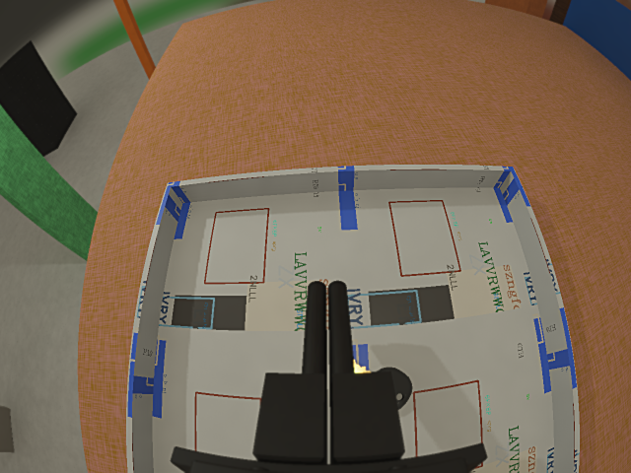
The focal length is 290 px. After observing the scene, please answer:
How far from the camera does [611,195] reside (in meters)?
0.187

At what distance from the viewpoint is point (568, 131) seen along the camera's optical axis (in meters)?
0.233

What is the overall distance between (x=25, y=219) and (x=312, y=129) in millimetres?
2543

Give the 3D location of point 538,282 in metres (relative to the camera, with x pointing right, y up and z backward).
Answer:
(0.149, -0.031, -0.149)

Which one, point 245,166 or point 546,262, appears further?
point 245,166

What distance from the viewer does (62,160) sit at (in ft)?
5.470

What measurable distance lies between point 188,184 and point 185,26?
536mm

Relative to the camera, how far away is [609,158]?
8.38 inches

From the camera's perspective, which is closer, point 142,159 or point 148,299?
point 148,299

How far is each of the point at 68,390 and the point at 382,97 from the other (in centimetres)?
162.0

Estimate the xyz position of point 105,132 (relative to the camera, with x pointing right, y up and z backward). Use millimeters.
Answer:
(-1644, 813, -1728)

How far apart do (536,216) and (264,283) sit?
216 mm

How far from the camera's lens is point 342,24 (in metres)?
0.371

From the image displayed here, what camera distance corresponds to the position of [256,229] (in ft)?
0.632

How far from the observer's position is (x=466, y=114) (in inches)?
9.61

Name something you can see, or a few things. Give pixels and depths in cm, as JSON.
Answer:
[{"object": "tray", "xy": [412, 301], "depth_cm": 16.1}]

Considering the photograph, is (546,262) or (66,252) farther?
(66,252)

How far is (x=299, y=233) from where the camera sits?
189 millimetres
